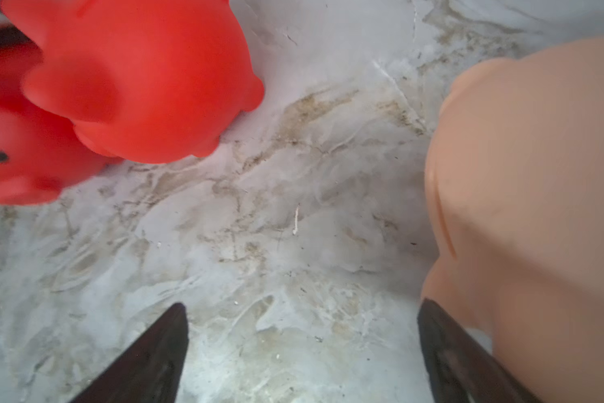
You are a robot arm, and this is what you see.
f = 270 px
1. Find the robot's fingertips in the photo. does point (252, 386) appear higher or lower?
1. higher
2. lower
2
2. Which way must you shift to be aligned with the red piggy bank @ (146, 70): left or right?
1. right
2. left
2
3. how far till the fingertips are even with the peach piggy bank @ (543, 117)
1.1cm.
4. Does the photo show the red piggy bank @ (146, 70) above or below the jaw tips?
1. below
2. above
2
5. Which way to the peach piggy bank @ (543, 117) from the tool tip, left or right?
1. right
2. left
1
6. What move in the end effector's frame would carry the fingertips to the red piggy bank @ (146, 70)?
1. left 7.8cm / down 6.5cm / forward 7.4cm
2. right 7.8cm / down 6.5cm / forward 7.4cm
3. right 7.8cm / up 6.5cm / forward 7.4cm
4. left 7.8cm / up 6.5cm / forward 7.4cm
4
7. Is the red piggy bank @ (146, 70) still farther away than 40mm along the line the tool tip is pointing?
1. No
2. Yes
2
